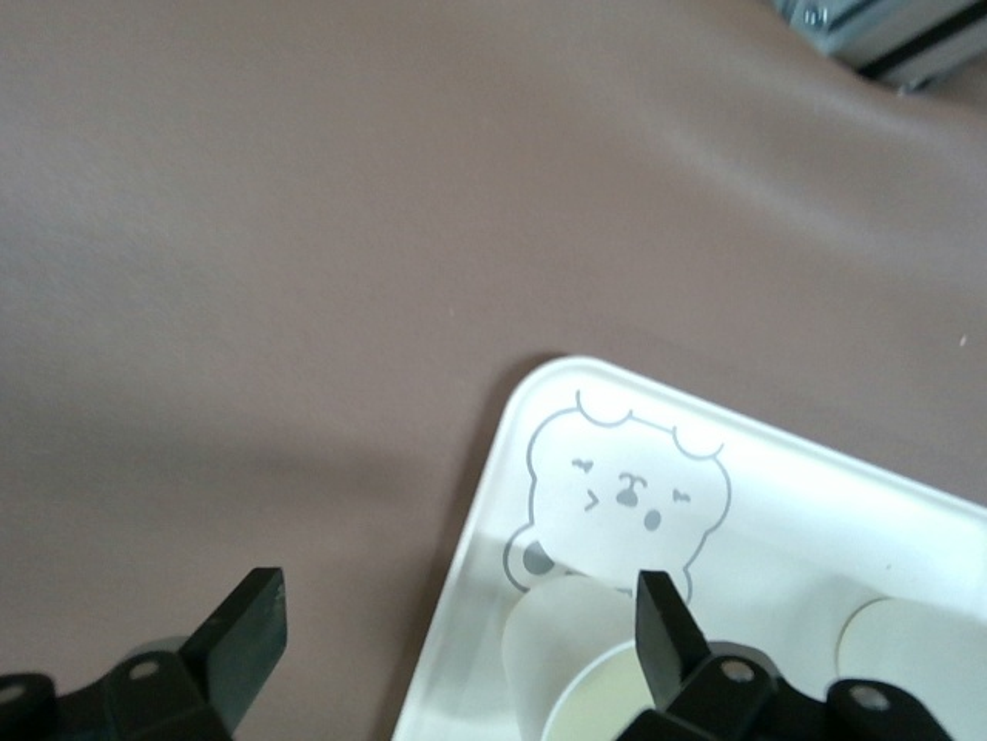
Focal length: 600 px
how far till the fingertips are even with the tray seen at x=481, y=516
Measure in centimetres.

approx. 8.2 centimetres

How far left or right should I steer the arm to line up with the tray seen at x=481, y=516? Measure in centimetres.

0.3 centimetres right

